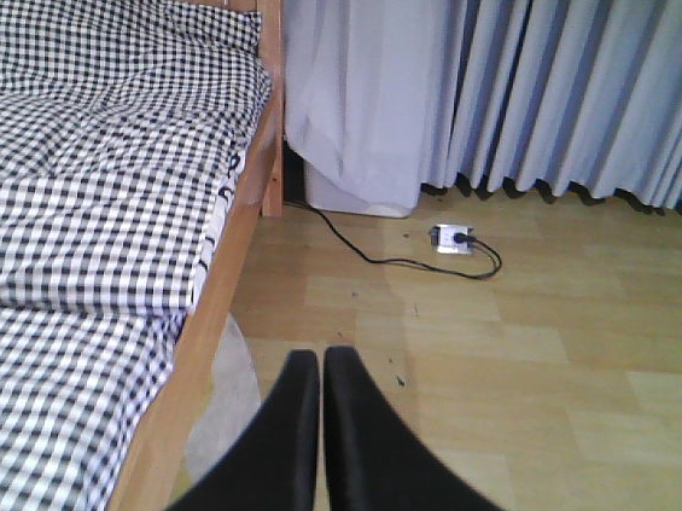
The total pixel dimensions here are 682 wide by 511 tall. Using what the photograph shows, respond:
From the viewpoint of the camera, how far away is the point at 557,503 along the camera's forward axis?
1149 millimetres

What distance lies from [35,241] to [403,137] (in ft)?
3.868

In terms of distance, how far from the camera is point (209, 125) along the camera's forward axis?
1032 mm

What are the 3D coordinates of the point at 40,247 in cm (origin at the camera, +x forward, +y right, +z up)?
(74.1, -37.7, 1.1)

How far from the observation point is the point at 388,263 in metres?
1.707

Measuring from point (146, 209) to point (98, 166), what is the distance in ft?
0.435

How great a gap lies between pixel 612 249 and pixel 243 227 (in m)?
1.183

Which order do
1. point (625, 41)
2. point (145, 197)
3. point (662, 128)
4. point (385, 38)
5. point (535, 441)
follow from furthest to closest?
point (662, 128) → point (625, 41) → point (385, 38) → point (535, 441) → point (145, 197)

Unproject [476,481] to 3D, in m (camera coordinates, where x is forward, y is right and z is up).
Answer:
(1.171, 0.257, -0.431)

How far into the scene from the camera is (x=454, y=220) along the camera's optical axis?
1.917 meters

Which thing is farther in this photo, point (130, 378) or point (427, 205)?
point (427, 205)

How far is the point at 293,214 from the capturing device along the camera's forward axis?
6.184ft

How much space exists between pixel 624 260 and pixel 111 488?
159.3 centimetres

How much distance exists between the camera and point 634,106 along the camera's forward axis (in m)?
1.812

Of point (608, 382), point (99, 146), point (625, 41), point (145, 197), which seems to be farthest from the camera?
point (625, 41)

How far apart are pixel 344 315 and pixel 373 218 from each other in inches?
18.64

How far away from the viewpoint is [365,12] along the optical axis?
1.550m

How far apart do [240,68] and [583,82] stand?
41.15 inches

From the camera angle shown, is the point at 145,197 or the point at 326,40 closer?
the point at 145,197

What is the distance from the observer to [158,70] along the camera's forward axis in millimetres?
1298

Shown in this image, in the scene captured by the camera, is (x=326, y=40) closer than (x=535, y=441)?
No

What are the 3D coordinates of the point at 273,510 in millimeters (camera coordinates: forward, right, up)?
(67, -7, -28)

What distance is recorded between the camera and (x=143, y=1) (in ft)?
4.658
